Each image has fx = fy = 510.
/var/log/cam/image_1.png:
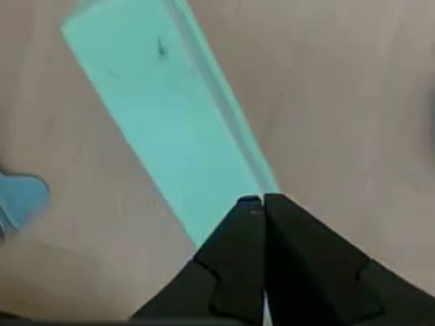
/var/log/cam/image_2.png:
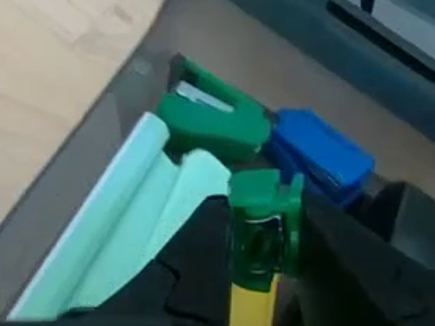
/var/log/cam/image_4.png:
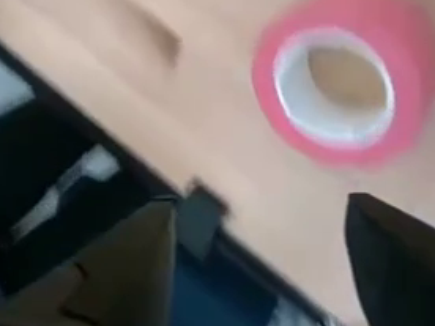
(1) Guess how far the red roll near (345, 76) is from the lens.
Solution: It's roughly 7.9 inches from the lens.
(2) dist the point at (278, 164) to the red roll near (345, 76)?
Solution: 2.5 inches or so.
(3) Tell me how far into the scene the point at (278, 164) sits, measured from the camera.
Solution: The depth is 9.8 inches.
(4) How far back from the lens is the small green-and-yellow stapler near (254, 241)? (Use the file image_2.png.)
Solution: Roughly 4.0 inches from the viewpoint.
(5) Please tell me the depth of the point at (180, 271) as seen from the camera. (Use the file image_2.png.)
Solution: Maybe 2.8 inches.
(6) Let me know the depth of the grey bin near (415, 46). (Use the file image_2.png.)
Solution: Approximately 8.9 inches.
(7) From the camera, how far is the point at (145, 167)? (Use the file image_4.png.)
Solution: Roughly 12.4 inches.
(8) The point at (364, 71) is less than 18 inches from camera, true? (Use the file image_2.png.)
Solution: Yes.
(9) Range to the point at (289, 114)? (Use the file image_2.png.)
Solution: Roughly 7.2 inches from the viewpoint.
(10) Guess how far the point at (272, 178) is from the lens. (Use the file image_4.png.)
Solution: 10.2 inches from the camera.
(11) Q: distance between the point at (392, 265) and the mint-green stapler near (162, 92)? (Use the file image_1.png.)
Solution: Around 5.2 inches, point to point.
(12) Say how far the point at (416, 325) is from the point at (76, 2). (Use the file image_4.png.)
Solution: Around 9.3 inches, point to point.
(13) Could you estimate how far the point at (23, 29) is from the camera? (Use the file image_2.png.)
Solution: The point at (23, 29) sits about 7.4 inches away.
